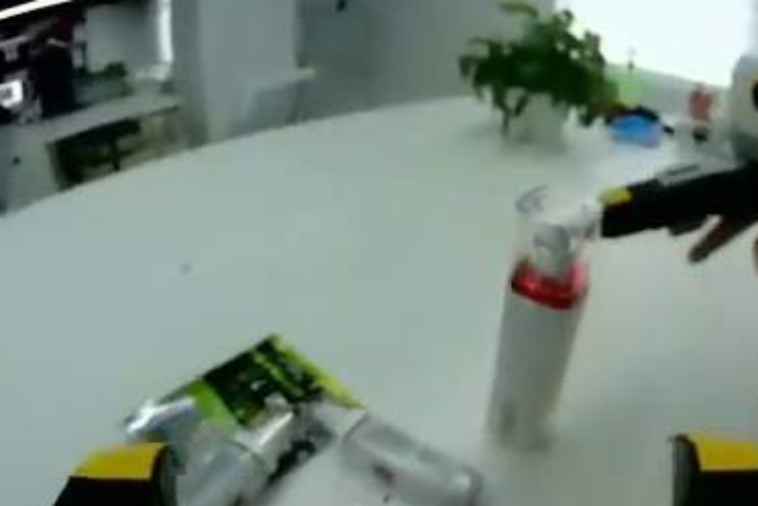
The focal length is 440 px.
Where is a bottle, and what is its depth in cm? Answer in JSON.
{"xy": [557, 225], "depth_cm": 19.3}
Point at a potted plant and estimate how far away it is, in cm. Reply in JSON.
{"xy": [543, 74], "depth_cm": 88.2}
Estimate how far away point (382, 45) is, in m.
3.039
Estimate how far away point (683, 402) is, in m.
0.290
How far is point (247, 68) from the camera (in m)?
2.613
